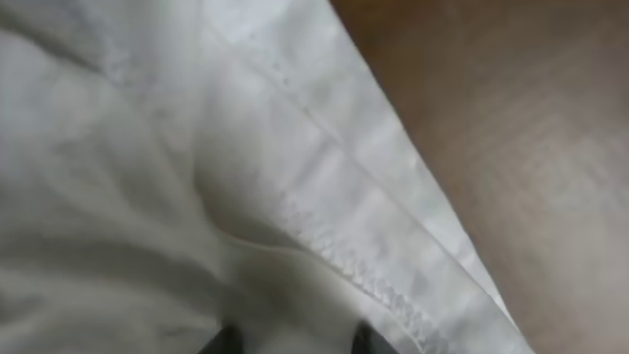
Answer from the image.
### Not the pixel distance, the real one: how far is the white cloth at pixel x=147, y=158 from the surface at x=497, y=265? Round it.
0.08 meters

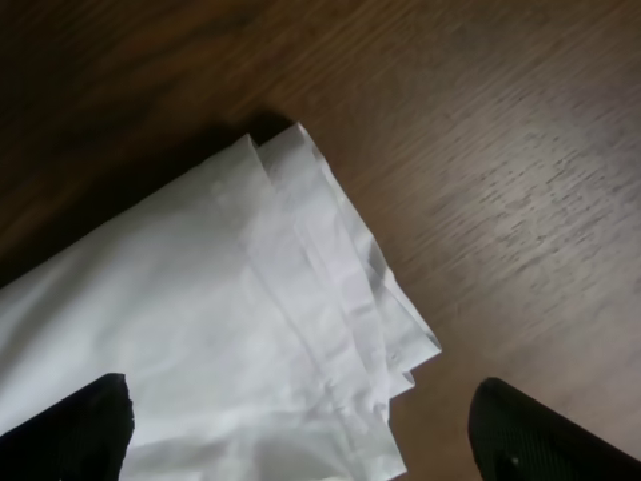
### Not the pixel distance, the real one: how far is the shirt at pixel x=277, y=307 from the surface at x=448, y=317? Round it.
0.08 meters

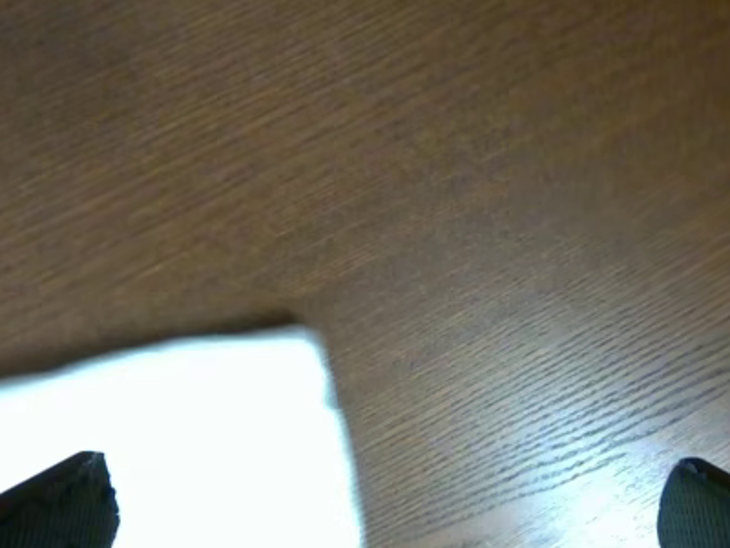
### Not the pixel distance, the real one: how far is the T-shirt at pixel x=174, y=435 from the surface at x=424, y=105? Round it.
0.16 meters

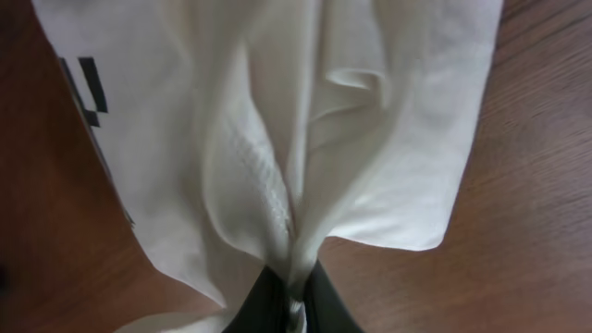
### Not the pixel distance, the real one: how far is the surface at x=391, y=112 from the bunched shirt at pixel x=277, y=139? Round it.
0.07 meters

